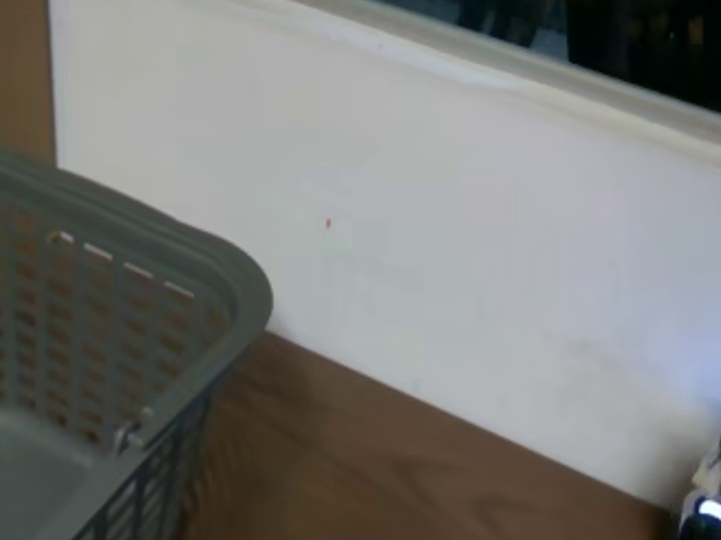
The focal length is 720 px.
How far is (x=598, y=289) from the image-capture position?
655mm

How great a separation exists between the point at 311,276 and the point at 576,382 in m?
0.289

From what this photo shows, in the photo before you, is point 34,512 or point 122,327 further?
point 34,512

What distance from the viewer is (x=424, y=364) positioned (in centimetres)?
76.8

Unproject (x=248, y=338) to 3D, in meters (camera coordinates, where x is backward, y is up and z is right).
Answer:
(-0.406, -0.039, -0.065)

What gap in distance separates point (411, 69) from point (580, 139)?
0.153m

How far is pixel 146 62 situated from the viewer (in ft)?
2.314

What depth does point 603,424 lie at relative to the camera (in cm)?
72.2

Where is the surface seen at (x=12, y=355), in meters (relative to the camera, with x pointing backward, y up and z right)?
(-0.597, -0.074, -0.301)

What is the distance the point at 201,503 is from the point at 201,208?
1.030ft

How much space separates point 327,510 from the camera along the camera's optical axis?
65.1 cm

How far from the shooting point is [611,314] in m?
0.661

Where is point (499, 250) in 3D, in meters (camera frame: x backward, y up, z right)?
(-0.672, 0.018, 0.127)

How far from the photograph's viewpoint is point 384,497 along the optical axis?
676mm

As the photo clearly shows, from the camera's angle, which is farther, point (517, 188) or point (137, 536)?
point (517, 188)

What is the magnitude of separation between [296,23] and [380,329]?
320 millimetres

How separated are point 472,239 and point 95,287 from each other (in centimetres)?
34.0

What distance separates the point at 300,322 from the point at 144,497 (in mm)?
419

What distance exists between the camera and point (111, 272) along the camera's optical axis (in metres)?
0.509

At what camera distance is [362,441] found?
72.4cm

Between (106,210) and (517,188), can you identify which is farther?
(517,188)

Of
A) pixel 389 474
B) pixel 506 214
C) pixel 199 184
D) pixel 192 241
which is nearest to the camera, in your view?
pixel 192 241

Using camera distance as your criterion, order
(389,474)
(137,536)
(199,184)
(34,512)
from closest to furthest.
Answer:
(137,536) → (34,512) → (389,474) → (199,184)
